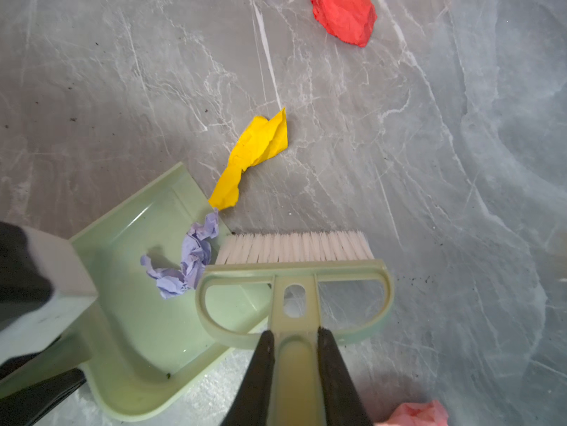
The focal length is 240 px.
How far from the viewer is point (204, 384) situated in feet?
0.565

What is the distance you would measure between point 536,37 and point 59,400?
0.456 meters

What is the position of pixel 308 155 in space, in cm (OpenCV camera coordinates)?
(2.1, -4.6, 19.9)

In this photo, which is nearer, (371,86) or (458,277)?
(458,277)

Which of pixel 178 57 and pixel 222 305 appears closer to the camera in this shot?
pixel 222 305

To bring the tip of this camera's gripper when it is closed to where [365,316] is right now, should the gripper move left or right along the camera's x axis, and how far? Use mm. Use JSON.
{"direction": "right", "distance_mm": 57}

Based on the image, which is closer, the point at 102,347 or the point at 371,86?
the point at 102,347

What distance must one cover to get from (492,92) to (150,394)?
1.151 feet

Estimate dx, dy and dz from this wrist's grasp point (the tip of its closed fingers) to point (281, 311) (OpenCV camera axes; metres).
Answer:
(-0.005, -0.009, 0.005)

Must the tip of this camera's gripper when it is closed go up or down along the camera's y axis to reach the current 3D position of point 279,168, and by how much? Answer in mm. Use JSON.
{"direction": "up", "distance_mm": 83}

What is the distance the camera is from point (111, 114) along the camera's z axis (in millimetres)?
213

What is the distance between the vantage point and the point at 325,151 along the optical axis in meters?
0.199

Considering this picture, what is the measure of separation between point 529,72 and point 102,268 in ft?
1.305

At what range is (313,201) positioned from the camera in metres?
0.192

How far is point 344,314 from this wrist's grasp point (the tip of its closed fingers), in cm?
9.3

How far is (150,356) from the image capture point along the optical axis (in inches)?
6.96

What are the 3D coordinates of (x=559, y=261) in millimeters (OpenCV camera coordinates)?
(215, 35, 176)

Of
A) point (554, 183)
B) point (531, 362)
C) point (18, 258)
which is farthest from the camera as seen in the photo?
point (554, 183)

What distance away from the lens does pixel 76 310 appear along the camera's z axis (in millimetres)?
94

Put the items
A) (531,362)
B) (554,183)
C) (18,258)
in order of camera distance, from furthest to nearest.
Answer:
(554,183) → (531,362) → (18,258)

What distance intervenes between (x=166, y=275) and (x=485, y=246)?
9.56 inches

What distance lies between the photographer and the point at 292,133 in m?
0.203

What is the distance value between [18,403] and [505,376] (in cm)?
28.7

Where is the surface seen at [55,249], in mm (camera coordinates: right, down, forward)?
(-86, 13, 95)

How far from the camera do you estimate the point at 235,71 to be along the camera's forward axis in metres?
0.216

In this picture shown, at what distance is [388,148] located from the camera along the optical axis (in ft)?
0.649

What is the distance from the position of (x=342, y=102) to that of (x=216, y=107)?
111mm
